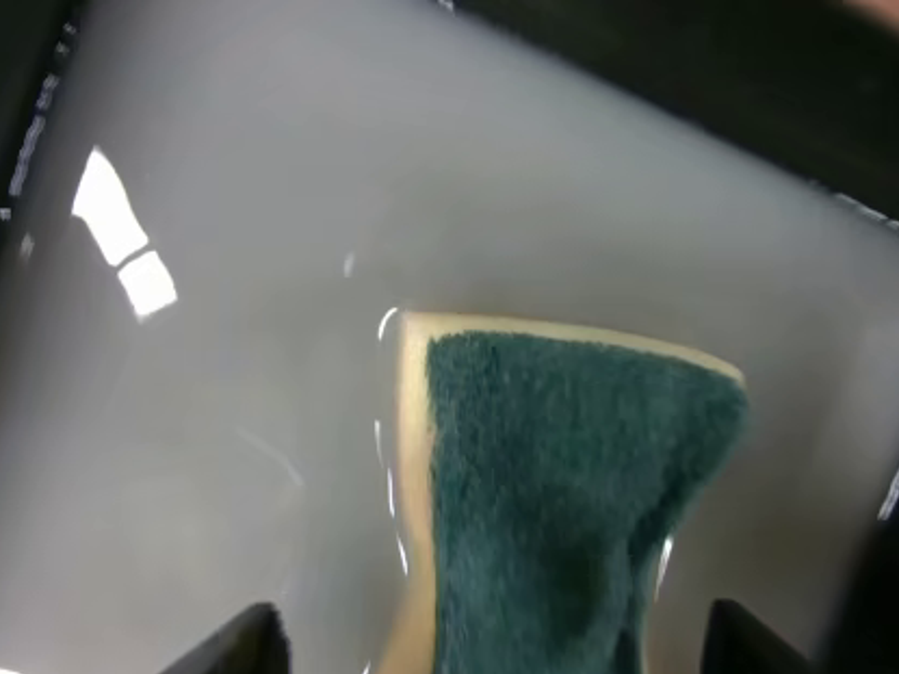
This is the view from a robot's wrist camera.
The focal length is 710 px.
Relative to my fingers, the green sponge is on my right.
